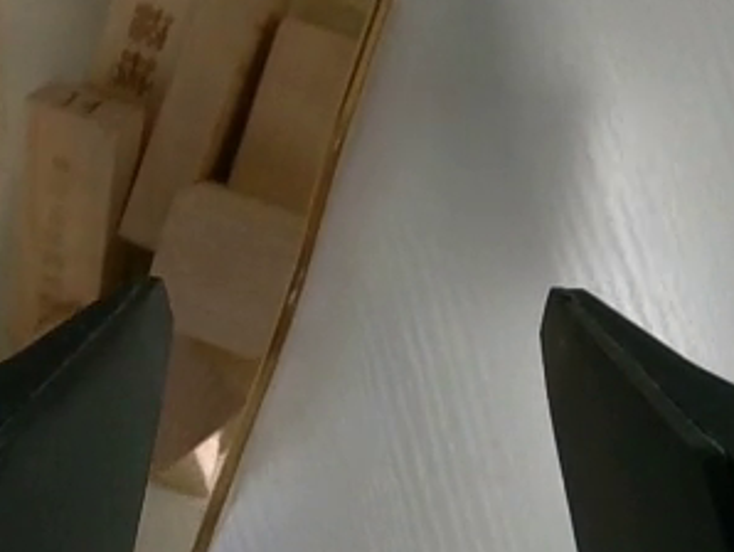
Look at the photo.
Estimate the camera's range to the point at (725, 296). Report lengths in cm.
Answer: 25.0cm.
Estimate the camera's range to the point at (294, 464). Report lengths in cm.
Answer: 27.2cm.
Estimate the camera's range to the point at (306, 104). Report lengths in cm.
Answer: 23.3cm.
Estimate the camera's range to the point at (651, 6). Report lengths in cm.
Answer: 23.7cm.
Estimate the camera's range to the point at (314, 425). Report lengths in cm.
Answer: 26.9cm.
